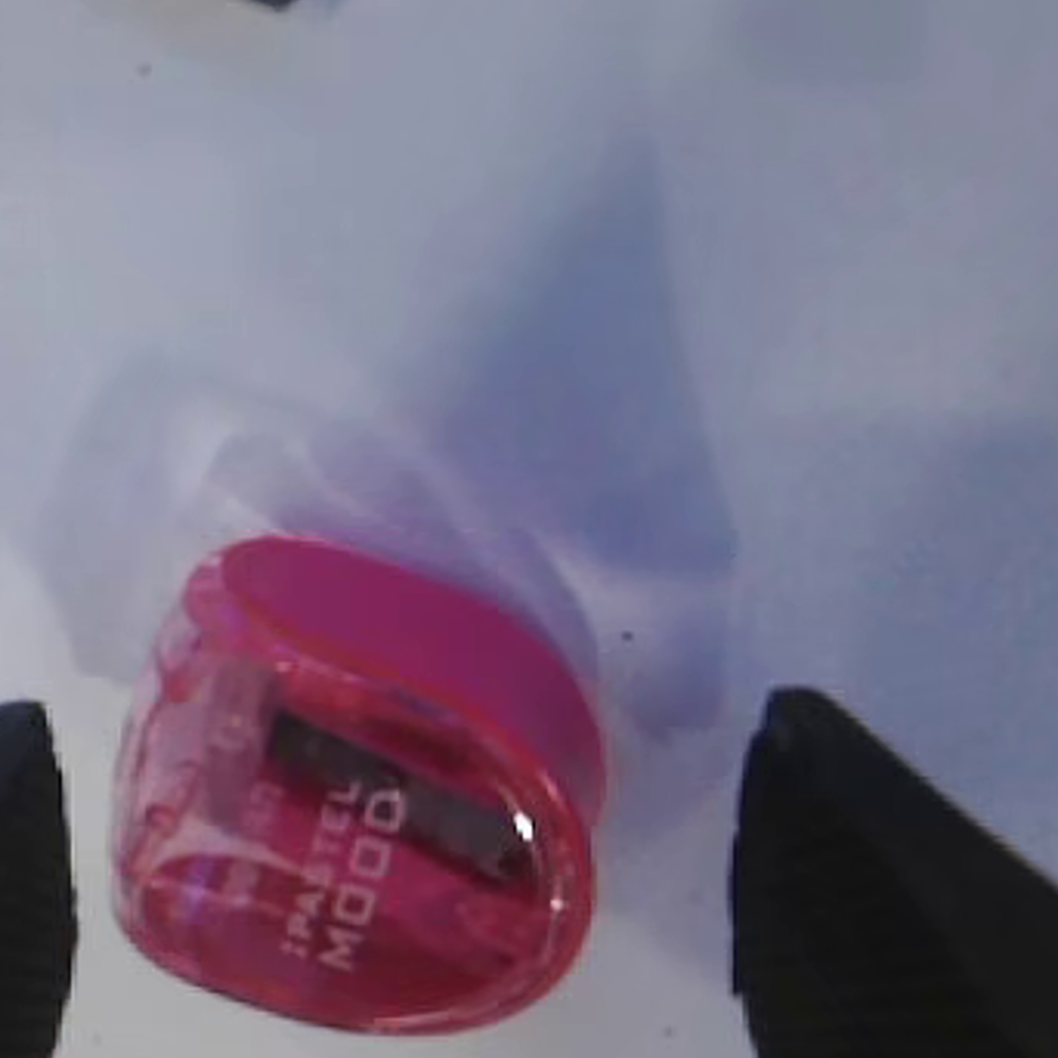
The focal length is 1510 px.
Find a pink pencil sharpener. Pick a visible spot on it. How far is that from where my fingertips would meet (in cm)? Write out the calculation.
Where the fingertips would meet: at (390, 739), depth: about 12.1 cm
Pink pencil sharpener: at (354, 830), depth: about 12.0 cm
Forward = object depth - fingertip depth = 12.0 - 12.1 = -0.1 cm
Right of the fingertips: about -0.3 cm
Down from the fingertips: about 0.7 cm
Straight-line distance = sqrt(forward^2 + right^2 + down^2) = sqrt((-0.1)^2 + (-0.3)^2 + 0.7^2) = 0.8 cm
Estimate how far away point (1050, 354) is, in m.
0.114
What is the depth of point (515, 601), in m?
0.130
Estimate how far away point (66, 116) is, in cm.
12.1
